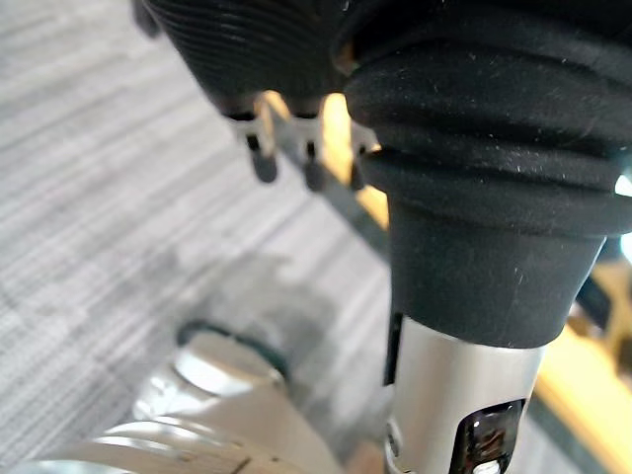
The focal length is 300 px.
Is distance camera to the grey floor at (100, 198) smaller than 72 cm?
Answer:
yep
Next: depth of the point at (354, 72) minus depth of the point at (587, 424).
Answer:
Depth difference is -44 cm.
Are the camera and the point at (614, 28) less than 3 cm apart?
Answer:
nope
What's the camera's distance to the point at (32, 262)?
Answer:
The depth is 46 cm.
